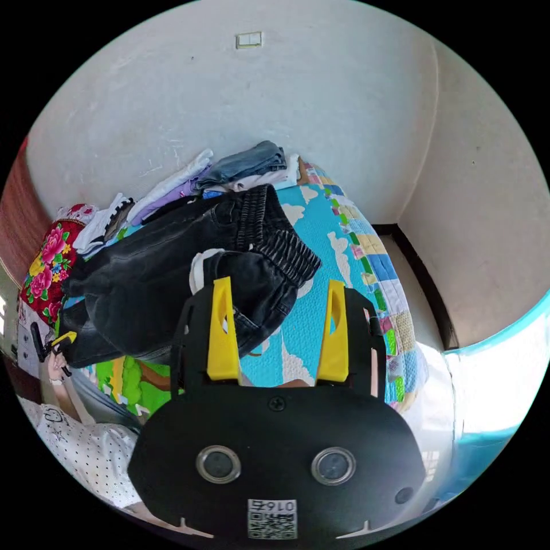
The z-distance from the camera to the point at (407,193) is 0.87 m.
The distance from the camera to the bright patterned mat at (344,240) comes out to 0.35 m.
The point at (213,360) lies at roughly 0.06 m from the camera.
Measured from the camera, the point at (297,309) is 0.27 m away.
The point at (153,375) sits 0.22 m from the camera.
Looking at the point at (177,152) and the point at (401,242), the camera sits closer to the point at (177,152).
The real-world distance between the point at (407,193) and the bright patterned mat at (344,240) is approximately 1.12 m.
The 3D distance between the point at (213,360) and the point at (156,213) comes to 0.75 m.
